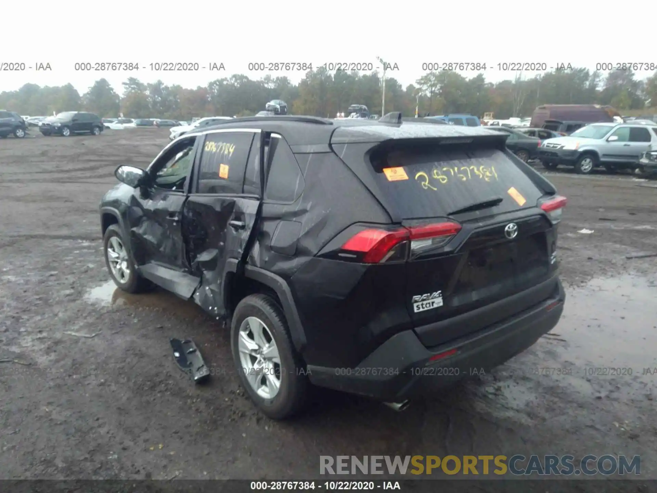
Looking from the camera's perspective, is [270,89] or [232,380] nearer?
[232,380]

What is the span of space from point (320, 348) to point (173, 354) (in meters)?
1.89

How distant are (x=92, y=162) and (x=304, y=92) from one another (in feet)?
31.2

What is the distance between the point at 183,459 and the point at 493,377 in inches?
89.4

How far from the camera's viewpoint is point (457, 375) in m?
2.80

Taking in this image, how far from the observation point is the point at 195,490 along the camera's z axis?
2783mm

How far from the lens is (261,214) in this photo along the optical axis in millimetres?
3297

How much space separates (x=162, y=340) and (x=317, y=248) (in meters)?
2.37

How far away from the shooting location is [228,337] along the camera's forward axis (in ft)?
15.1

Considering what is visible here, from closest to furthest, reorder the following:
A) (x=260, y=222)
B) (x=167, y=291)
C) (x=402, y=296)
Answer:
(x=402, y=296)
(x=260, y=222)
(x=167, y=291)

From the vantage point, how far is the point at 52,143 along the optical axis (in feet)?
93.7

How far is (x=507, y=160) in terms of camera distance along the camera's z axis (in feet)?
11.5

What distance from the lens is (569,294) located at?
569cm

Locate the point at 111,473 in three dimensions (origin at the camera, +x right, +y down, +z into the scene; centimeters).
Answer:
(-121, 127, 290)

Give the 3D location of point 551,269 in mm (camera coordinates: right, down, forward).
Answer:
(1486, 156, 3463)

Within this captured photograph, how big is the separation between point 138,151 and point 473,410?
24.3 metres

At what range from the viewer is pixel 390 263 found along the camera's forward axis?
261 centimetres

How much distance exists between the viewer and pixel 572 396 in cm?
362

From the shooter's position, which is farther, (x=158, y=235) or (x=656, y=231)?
(x=656, y=231)

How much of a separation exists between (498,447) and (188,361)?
237 cm

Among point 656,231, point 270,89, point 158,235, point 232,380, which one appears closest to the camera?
point 232,380

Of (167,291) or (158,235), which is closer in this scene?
(158,235)

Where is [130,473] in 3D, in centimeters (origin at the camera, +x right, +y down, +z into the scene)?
(-110, 127, 290)
